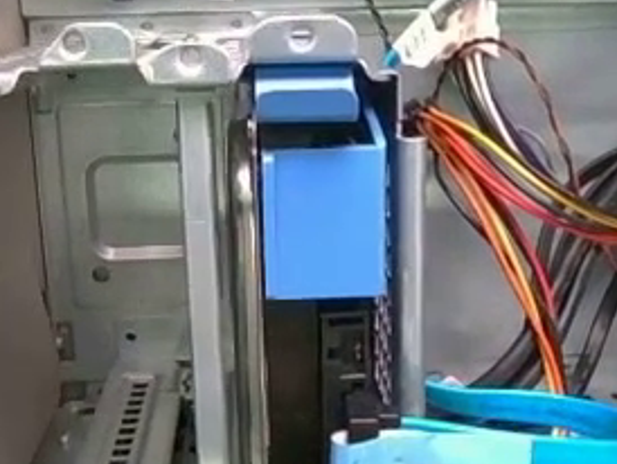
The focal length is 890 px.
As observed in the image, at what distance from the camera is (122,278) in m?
0.312

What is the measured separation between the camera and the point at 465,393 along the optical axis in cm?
21.7

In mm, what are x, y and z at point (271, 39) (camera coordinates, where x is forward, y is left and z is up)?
(141, 6, 30)

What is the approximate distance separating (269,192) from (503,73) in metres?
0.170

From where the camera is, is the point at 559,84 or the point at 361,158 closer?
the point at 361,158

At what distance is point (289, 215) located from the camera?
0.495 ft

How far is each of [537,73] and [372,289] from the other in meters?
0.170

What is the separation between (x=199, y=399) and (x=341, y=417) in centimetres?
2.6

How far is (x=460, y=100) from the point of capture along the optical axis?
0.953 ft

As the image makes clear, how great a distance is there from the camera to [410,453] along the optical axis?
15.5cm

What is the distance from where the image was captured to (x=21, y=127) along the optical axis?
282 millimetres

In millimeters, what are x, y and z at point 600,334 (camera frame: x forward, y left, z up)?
(314, -103, -36)

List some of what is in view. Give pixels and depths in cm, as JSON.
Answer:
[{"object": "disk", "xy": [345, 348], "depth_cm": 16.2}]

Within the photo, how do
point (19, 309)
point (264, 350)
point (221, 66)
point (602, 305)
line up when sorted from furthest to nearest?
1. point (602, 305)
2. point (19, 309)
3. point (264, 350)
4. point (221, 66)

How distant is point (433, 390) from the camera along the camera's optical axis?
8.58 inches

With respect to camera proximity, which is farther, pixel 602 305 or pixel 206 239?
pixel 602 305

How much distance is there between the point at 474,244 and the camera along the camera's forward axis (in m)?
0.314

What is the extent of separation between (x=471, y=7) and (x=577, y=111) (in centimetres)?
5.6
